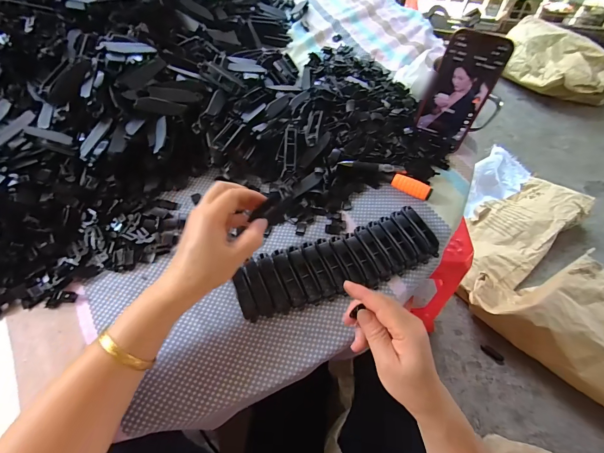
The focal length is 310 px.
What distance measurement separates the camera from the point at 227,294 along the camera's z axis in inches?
14.36

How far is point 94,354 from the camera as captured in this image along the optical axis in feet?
0.862

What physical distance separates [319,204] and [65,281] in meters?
0.323

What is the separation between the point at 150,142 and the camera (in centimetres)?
41.7

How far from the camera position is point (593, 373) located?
0.934 m

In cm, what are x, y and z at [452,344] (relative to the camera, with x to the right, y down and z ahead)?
(53.7, 42.2, 110.9)

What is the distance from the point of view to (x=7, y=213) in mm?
359

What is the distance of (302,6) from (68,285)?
739 millimetres

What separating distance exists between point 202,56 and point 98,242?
1.110 ft

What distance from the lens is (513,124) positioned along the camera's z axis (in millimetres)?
1776

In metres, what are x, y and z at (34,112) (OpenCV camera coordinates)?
(-0.361, -0.154, 0.419)

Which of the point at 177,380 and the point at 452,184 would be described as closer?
the point at 177,380

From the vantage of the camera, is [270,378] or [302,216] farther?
[302,216]

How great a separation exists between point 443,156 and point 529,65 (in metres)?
2.107

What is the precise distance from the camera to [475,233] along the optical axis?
4.639ft

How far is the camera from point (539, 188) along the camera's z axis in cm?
142.5

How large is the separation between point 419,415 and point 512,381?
3.409 ft

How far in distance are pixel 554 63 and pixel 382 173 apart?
7.598 feet

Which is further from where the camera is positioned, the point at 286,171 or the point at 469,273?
the point at 469,273

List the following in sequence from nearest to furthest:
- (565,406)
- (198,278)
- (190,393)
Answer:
(198,278), (190,393), (565,406)

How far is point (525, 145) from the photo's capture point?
1.764 meters

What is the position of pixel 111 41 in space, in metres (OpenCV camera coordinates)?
(-0.256, -0.248, 0.416)

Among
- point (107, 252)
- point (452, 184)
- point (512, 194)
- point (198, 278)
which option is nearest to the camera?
point (198, 278)
